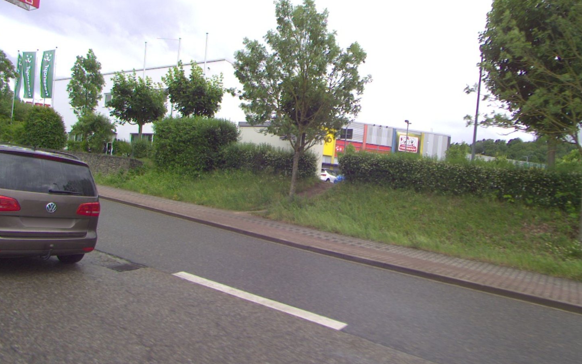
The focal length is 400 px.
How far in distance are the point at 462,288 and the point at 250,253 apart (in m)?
4.32

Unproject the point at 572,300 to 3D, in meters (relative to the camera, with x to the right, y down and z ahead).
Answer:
(5.09, 2.05, 6.92)

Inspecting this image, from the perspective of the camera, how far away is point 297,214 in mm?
14293

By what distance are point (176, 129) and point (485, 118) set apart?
1514 cm

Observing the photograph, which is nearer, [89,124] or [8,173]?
[8,173]

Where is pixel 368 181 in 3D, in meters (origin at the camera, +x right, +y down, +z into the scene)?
(3.21, -0.02, 16.34)

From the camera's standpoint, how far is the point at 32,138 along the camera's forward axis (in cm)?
3099

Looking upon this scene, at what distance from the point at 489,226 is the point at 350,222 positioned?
14.6 ft

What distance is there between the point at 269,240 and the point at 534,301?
6.15 metres

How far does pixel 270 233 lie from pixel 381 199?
5560 mm

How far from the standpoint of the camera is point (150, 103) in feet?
82.9

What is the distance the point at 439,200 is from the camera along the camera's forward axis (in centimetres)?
1437

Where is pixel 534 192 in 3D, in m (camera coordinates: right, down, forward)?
(8.10, 0.32, 12.90)

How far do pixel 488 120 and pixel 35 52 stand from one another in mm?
38730

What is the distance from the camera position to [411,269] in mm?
8153

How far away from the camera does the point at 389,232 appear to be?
12.7 metres

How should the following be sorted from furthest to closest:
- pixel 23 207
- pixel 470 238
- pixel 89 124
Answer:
pixel 89 124 → pixel 470 238 → pixel 23 207

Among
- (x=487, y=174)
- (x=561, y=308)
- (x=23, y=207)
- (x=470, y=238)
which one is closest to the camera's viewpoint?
(x=23, y=207)

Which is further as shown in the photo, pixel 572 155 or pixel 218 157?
pixel 572 155

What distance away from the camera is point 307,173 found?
17949 mm

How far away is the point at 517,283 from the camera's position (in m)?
7.83

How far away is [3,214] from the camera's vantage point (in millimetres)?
4456

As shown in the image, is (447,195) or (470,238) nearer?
(470,238)
